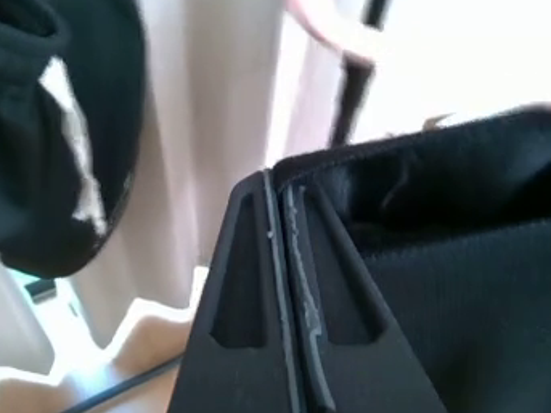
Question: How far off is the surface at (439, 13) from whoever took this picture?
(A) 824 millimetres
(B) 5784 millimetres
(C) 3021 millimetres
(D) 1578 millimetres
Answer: (A) 824 millimetres

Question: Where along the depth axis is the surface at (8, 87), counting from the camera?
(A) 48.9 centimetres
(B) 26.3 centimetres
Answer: (B) 26.3 centimetres

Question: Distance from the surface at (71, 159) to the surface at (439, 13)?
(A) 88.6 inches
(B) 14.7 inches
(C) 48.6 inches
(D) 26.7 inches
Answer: (D) 26.7 inches

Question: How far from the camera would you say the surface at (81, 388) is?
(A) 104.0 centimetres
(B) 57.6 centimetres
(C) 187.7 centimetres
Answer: (A) 104.0 centimetres

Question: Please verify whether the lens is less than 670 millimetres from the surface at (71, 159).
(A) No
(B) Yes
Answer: (B) Yes

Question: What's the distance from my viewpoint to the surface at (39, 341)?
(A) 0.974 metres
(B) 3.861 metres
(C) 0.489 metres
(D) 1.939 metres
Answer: (A) 0.974 metres

